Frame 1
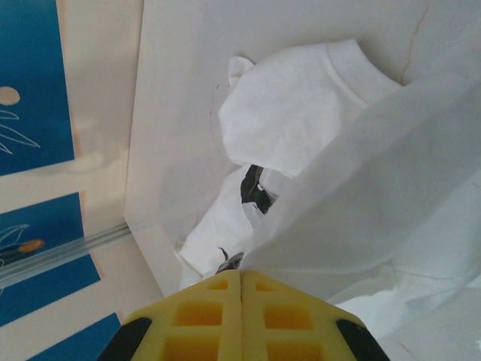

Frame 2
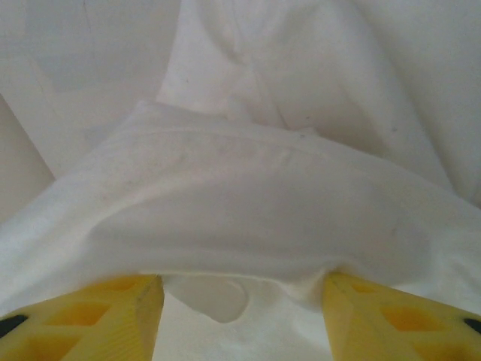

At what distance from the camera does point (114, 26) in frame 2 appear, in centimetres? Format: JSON {"value_cm": 28.3}
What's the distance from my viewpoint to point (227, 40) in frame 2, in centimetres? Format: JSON {"value_cm": 17.7}
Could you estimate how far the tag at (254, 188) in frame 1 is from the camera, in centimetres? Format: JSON {"value_cm": 34.4}
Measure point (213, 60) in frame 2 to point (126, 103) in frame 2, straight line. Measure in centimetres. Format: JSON {"value_cm": 17.9}
